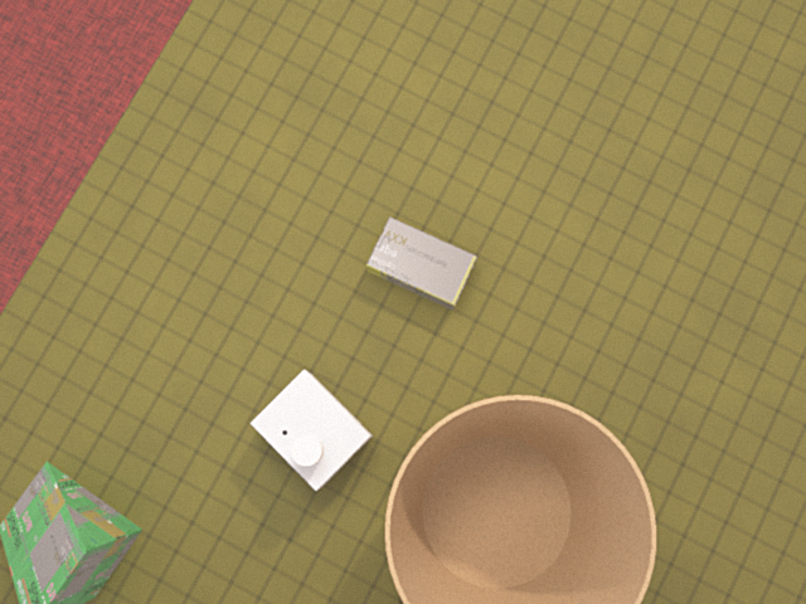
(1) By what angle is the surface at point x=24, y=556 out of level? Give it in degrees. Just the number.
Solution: 52
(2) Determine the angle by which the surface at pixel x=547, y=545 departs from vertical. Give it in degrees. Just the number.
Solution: 90
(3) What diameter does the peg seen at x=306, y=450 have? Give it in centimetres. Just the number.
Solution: 2
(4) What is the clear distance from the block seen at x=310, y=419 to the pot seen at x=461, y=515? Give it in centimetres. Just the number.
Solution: 4
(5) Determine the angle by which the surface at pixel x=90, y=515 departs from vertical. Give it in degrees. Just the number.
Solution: 0
